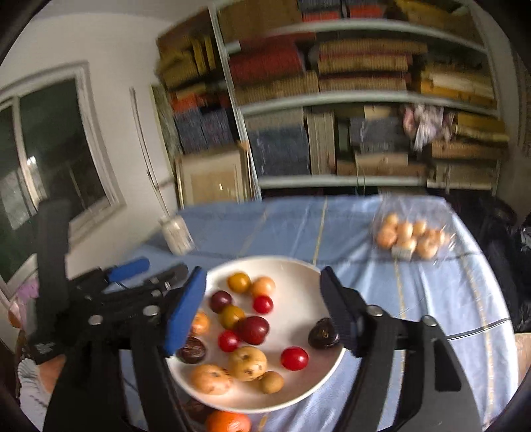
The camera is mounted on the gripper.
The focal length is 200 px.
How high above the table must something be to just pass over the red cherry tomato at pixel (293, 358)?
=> Approximately 39 millimeters.
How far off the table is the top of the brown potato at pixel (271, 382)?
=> Approximately 37 millimeters.
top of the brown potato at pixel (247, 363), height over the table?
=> Approximately 51 millimeters.
